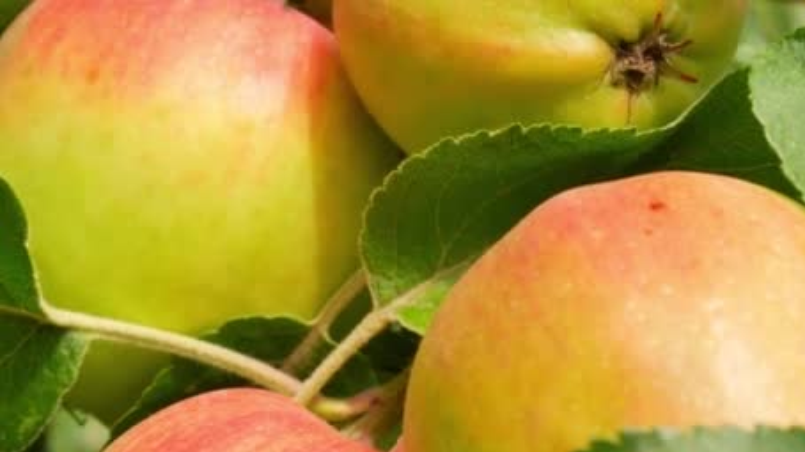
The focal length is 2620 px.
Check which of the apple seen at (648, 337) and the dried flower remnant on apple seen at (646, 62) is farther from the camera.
the dried flower remnant on apple
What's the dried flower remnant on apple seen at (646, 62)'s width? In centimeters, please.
1.1 cm
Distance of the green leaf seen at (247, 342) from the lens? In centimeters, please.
40.9 cm
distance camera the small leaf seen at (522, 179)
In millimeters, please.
388 mm
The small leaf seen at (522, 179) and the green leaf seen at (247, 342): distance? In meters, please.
0.054 m
